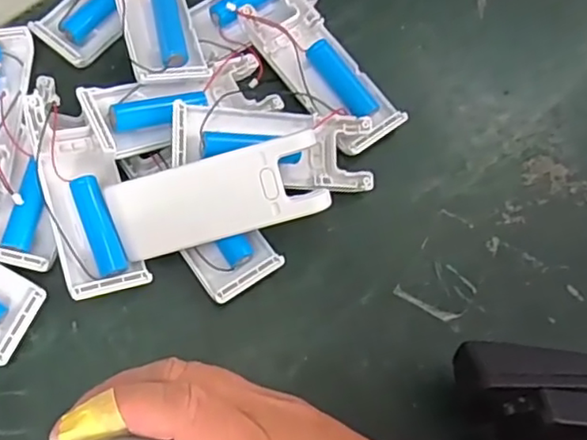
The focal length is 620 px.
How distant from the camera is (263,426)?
0.204m

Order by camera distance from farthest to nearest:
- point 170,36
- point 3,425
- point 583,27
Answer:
point 583,27 → point 170,36 → point 3,425

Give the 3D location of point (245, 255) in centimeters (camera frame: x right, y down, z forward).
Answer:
(-2.4, 1.8, 30.4)

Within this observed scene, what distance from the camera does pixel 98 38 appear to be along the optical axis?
0.344 meters

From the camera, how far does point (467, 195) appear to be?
34.5 cm

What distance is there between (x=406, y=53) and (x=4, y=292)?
25.8cm

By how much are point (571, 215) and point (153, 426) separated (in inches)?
9.95

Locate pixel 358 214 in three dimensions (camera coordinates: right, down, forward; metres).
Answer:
(0.033, -0.003, 0.332)

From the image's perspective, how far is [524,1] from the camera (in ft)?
1.321

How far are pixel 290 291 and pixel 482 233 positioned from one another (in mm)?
107

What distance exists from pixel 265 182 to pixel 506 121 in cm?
15.5

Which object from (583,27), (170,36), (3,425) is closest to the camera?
(3,425)

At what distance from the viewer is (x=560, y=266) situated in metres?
0.336

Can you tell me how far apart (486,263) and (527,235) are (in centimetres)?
2.8

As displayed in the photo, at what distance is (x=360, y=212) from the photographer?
33.3cm

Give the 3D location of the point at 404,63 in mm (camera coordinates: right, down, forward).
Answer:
(62, -89, 367)

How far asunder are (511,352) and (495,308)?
0.156ft

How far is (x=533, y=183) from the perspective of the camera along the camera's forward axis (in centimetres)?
35.3

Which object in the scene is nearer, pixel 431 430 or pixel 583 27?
pixel 431 430

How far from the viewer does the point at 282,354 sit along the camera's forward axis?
0.300m

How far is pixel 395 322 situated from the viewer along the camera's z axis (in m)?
0.314

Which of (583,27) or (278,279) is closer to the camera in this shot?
(278,279)

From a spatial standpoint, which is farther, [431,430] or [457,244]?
[457,244]
